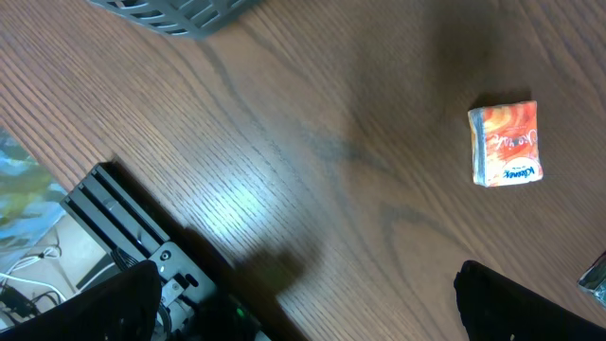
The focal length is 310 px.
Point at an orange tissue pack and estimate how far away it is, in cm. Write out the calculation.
Location: (504, 124)
Edges: (502, 106), (508, 184)
Size in the image = sqrt((508 - 502)^2 + (184 - 106)^2) = 78 px
Actual size ≈ 7.0 cm
Depth = focal length * actual size / size in the image = 310 * 7.0 / 78 = 27.8 cm
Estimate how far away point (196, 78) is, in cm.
31.2
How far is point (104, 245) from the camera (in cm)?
30.7
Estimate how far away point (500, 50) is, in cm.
29.8
